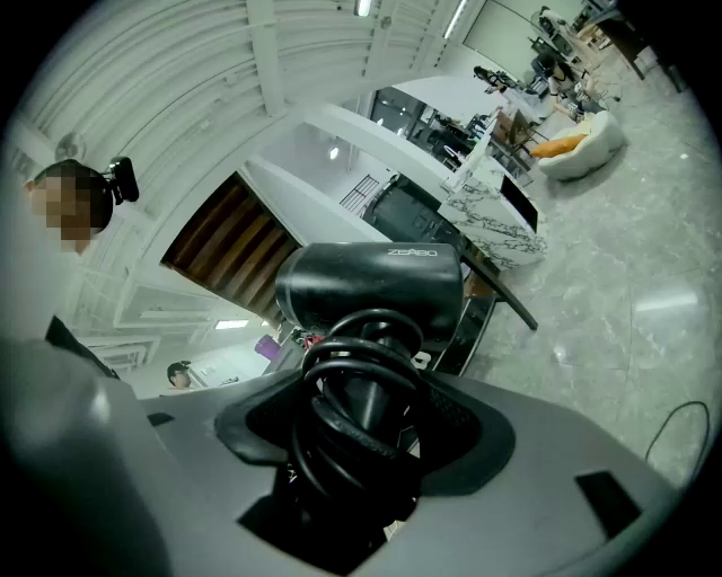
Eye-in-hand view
Question: is the dryer barrel seen at 370,289 closer than 9 in to the camera
Reply YES or NO.
Answer: YES

Question: please estimate depth for the spot at 460,239
Give it in inches.
Answer: ~25.8 in

Question: Say the depth of the spot at 466,224. Give it in inches.
Answer: ~46.5 in

Question: Please identify which of the spot at 310,283 and the spot at 236,300 is nearest the camera.
Answer: The spot at 310,283

